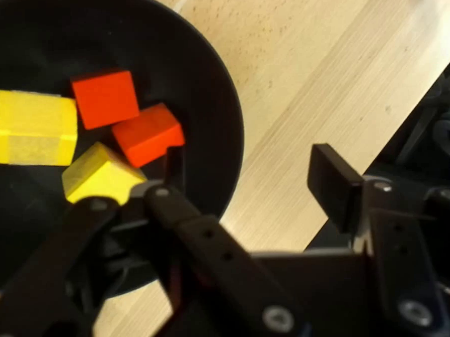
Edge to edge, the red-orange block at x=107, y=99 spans 1.4 in.
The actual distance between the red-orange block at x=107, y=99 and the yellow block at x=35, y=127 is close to 1.8 in.
